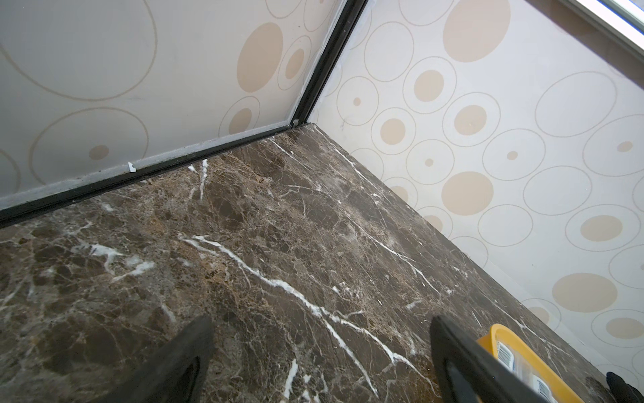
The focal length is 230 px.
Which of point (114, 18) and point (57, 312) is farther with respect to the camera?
point (114, 18)

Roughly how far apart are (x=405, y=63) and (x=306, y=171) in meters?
0.322

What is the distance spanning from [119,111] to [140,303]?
0.618 ft

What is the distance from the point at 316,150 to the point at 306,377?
378 millimetres

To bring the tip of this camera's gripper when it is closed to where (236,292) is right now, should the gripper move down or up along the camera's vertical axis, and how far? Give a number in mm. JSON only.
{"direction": "down", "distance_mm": 28}

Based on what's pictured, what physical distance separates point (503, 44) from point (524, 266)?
18.42 inches

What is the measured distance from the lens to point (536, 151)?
0.458 metres

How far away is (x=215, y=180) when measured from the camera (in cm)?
28.2

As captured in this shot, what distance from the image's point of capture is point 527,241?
525mm

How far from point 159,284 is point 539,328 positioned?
73.0cm

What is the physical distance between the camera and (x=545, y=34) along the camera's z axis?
393mm

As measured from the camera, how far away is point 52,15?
158mm

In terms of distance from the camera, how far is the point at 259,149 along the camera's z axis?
37.2cm

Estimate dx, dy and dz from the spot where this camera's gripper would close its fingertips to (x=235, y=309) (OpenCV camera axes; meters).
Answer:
(-0.074, 0.039, 0.104)

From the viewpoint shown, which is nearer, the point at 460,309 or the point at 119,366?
the point at 119,366

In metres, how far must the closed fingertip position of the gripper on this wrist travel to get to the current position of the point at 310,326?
0.145

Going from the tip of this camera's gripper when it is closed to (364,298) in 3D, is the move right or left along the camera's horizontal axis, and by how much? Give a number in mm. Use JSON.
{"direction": "right", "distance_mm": 57}

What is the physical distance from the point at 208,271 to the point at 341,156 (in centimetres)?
39.3

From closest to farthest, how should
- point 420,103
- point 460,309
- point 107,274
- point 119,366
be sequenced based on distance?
point 119,366 → point 107,274 → point 460,309 → point 420,103

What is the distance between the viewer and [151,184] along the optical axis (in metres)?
0.233

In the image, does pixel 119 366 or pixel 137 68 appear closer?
pixel 119 366

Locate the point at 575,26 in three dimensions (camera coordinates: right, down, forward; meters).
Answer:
(0.429, -0.273, 0.376)

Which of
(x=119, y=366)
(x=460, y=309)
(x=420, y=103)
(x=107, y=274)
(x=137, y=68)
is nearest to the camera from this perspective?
(x=119, y=366)

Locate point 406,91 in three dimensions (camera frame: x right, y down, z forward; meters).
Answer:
(0.196, -0.232, 0.508)

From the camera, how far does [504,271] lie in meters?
0.567

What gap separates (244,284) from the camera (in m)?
0.217

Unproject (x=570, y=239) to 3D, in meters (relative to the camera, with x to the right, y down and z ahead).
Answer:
(0.550, 0.078, 0.491)
